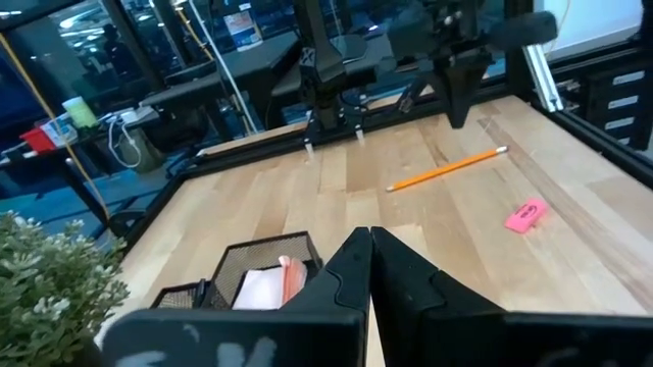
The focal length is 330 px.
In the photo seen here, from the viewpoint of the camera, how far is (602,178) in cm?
37.4

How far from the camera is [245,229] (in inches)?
20.19

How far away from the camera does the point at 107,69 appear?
2.943m

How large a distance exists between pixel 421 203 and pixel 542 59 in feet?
1.151

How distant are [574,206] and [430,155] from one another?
220mm

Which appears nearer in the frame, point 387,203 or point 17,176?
point 387,203

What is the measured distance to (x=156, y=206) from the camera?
26.17 inches

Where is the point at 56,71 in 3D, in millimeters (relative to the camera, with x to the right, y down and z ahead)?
(-2453, -1041, 2935)

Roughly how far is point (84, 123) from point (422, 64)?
2613mm

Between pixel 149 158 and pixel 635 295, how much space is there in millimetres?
3211

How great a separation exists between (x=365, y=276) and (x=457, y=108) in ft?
1.165

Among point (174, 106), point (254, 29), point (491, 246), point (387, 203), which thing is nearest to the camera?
point (491, 246)

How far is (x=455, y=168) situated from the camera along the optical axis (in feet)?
1.568

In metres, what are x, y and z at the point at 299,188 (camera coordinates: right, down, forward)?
(-0.052, 0.001, 0.572)

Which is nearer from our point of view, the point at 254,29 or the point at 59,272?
the point at 59,272

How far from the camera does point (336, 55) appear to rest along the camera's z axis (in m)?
0.598

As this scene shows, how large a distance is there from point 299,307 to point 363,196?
437 millimetres

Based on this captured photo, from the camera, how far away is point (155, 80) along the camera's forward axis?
1.112m

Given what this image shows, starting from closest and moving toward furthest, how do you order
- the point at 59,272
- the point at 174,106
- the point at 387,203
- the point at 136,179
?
the point at 59,272, the point at 387,203, the point at 174,106, the point at 136,179

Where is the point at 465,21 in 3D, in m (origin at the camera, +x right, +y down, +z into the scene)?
(0.138, -0.168, 0.332)

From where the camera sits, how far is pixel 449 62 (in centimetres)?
36.1

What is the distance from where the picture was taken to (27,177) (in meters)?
3.314

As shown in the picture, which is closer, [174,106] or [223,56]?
[174,106]
